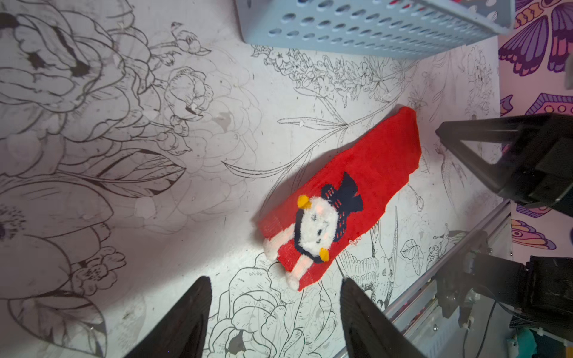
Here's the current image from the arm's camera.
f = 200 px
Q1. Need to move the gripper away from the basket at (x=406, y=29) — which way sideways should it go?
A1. Left

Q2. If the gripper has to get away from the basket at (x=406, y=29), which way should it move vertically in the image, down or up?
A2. Down

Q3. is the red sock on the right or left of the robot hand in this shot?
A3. Right

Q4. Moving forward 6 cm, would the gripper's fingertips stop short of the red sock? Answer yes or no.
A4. Yes

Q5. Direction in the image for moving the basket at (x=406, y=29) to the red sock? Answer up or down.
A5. Down

